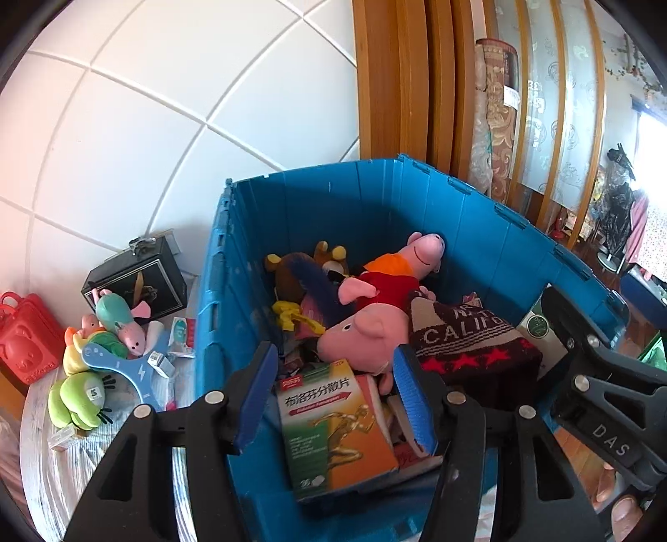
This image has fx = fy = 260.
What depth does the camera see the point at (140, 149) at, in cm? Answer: Close to 43.9 centimeters.
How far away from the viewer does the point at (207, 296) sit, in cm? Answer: Roughly 19.0 centimeters.
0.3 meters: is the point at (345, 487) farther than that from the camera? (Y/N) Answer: N
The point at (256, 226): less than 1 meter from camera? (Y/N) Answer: Y
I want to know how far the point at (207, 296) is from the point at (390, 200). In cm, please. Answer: Around 50.2 centimeters.
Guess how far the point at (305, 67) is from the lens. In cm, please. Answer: Estimated at 52.0 centimeters.
